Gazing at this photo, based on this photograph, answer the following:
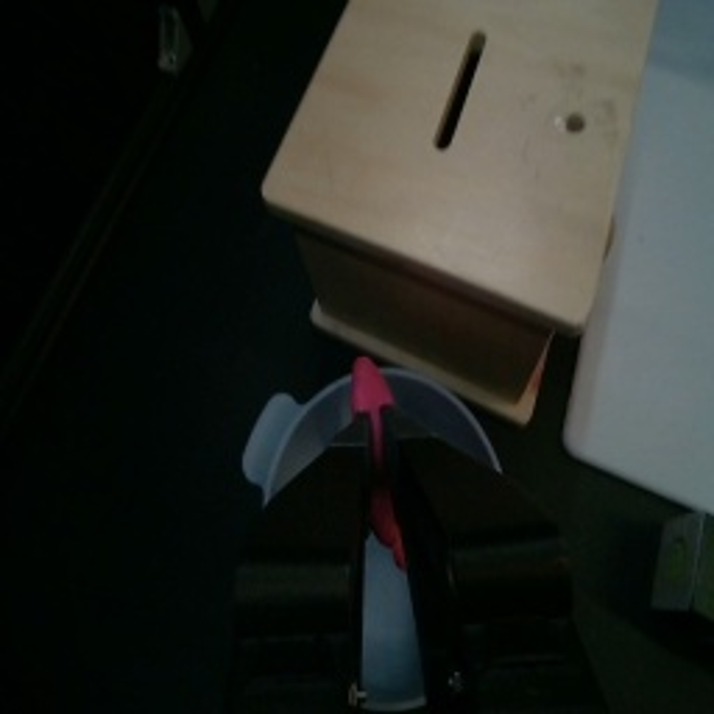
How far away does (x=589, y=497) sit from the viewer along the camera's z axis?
0.289 meters

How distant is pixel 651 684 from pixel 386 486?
0.774 feet

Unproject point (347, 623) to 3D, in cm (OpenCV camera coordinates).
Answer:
(-0.2, 3.2, 7.1)

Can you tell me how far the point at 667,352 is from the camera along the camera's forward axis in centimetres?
30.7

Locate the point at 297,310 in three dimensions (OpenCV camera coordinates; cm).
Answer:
(-5.3, -3.3, 36.9)

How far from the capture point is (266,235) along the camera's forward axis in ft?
1.294

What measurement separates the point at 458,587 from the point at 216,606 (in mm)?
288

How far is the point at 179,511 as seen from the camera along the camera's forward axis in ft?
1.093

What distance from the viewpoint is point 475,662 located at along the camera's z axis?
0.219 feet

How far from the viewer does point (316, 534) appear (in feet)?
0.254

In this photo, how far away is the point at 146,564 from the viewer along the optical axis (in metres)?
0.325

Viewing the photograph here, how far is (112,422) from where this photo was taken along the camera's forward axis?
363 mm

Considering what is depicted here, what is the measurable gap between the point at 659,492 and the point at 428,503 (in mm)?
273

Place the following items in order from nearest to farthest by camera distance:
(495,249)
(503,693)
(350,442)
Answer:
(503,693) < (350,442) < (495,249)

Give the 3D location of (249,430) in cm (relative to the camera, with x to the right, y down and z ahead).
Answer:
(-8.7, 4.0, 34.4)

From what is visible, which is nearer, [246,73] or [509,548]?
[509,548]

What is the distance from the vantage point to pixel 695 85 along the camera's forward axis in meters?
0.364

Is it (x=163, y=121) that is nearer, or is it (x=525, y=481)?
(x=525, y=481)

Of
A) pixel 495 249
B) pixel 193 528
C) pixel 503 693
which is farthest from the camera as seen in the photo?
pixel 193 528

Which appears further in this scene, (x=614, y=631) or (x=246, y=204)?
(x=246, y=204)

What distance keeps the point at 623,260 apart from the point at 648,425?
97mm

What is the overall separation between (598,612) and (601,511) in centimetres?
4.7

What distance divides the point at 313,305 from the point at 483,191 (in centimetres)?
16.9
